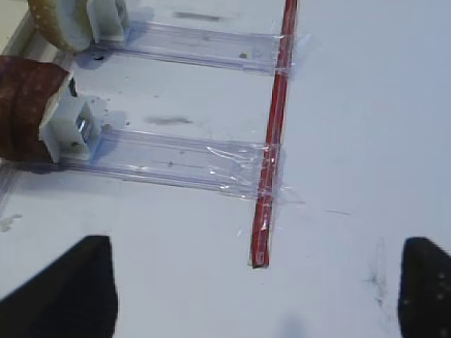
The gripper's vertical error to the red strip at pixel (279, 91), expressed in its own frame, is 3.5 cm down.
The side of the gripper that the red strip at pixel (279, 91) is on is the right.
